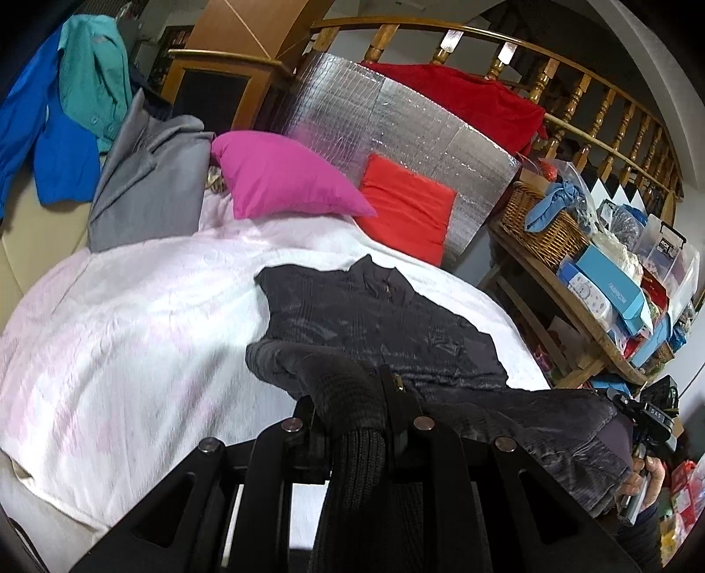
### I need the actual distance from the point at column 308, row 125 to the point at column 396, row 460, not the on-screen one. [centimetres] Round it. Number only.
110

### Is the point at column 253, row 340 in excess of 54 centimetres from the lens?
no

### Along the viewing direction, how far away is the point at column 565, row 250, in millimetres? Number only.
753

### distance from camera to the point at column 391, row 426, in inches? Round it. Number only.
3

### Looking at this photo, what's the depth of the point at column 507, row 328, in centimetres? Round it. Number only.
82

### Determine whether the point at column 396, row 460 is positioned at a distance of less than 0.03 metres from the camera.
no

